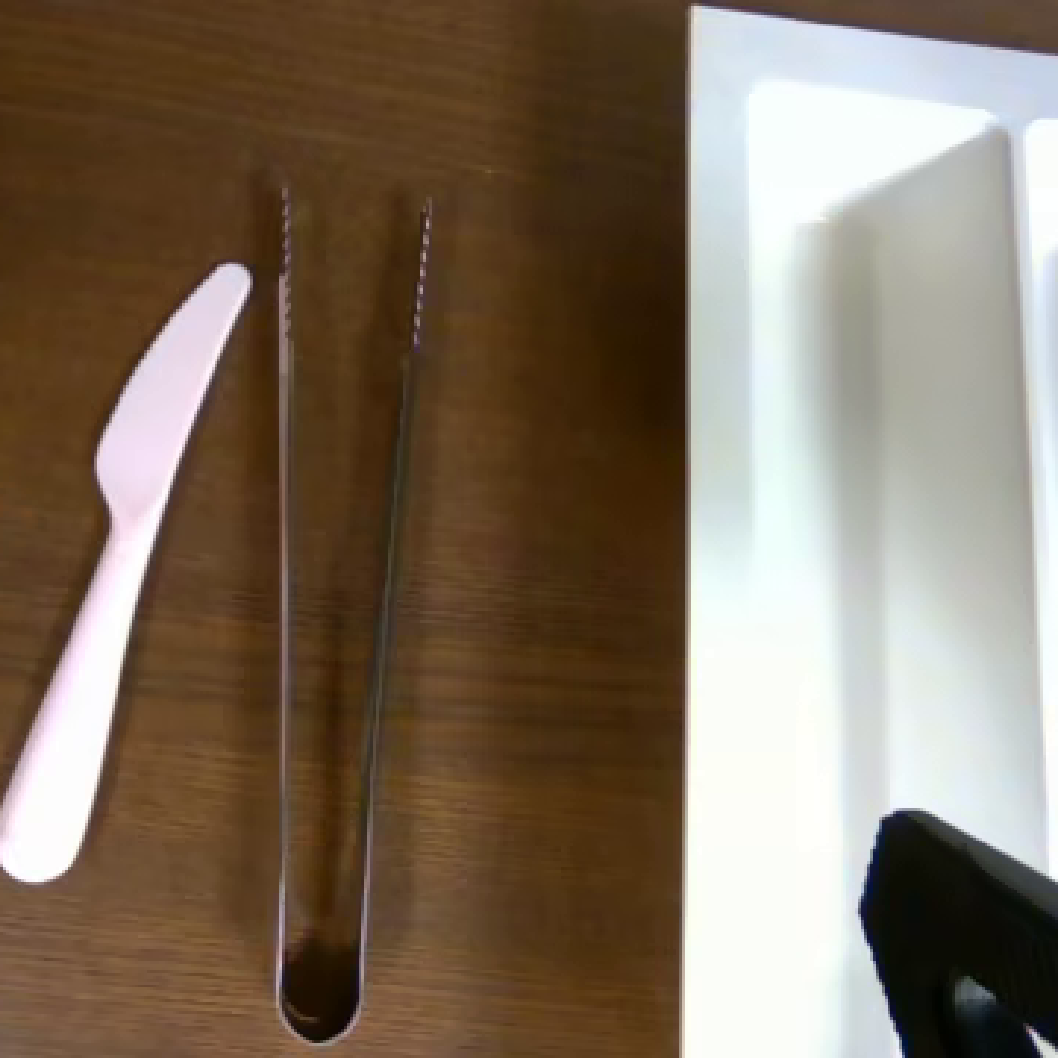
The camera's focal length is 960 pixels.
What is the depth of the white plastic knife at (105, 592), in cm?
25.5
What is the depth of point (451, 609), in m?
0.265
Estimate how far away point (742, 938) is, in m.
0.208
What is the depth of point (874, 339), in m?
0.289
